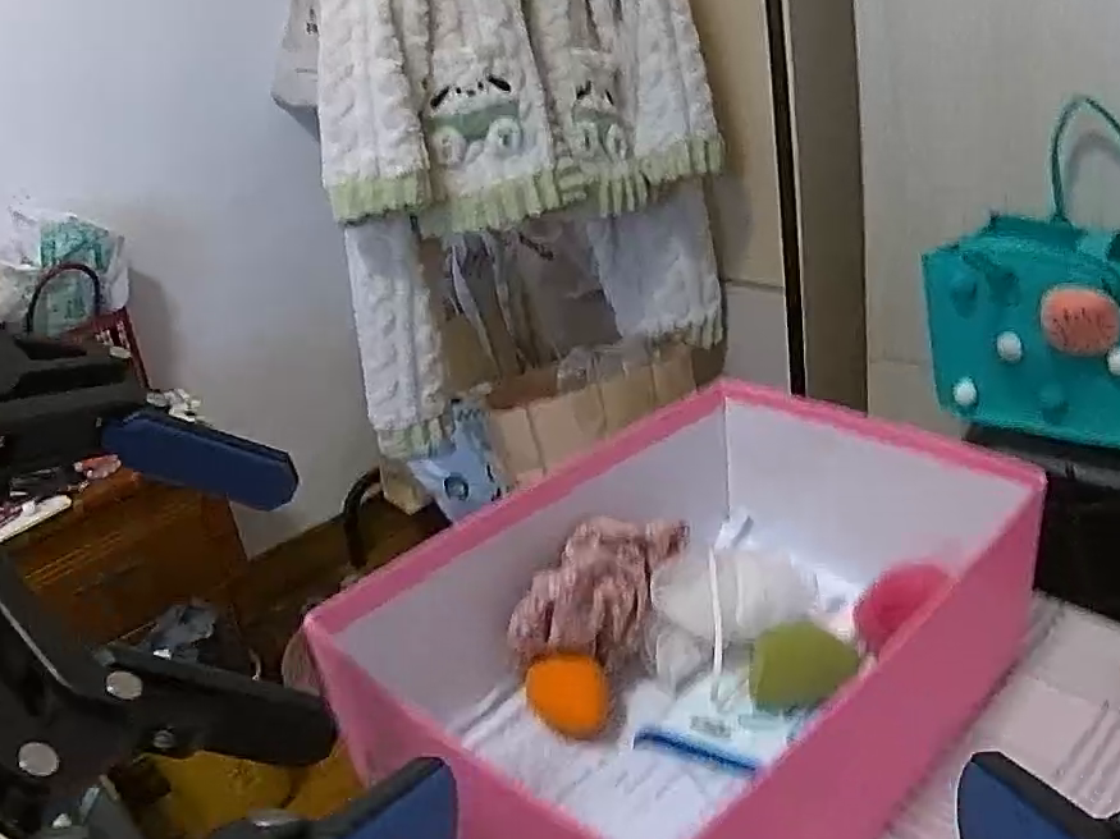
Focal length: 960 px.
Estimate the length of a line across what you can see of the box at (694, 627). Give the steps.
Actual size: about 23.1 cm
Edges: (534, 485), (897, 806)
Size in pixels = sqrt((897 - 534)^2 + (806 - 485)^2) = 485 px
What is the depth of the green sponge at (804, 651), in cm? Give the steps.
Actual size: about 4.1 cm
Edges: (804, 620), (804, 707)
Size in pixels = 707 - 620 = 87 px
Distance = focal length * actual size / size in pixels = 960 * 4.1 / 87 = 45.2 cm
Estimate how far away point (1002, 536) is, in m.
0.408
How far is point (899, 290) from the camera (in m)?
1.204
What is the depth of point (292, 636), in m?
1.491
